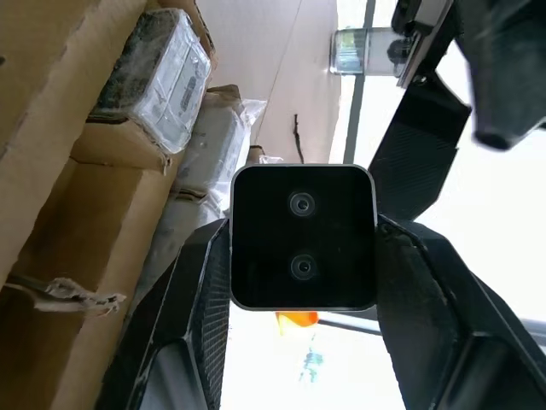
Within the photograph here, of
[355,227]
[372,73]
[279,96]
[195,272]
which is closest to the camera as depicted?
[195,272]

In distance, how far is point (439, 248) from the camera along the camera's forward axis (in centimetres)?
7.0

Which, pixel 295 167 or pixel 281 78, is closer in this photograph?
pixel 295 167

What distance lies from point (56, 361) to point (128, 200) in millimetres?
53

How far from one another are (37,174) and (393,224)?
0.090 meters

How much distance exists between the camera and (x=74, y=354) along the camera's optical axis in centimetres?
9.8

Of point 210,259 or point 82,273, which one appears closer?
point 210,259

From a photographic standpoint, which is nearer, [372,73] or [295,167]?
[295,167]

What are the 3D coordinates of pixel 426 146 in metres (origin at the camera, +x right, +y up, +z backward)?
(0.059, 0.022, -0.126)

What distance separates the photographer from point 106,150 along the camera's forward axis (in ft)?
0.379

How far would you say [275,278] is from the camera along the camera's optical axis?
0.321ft

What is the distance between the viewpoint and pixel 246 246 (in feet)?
0.325

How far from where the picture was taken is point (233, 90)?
167 mm

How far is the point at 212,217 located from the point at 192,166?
0.078 feet

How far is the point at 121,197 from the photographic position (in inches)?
4.68

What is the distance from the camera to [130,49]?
0.379ft

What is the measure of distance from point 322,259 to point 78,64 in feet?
0.286

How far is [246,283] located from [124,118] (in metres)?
0.062

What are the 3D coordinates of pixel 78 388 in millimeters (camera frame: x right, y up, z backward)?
(-57, -55, -99)

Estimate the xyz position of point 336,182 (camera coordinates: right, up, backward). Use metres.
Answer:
(0.020, 0.007, -0.102)

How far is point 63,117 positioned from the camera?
88 millimetres

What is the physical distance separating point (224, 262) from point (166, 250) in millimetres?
48

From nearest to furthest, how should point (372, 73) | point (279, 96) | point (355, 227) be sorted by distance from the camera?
point (355, 227), point (279, 96), point (372, 73)
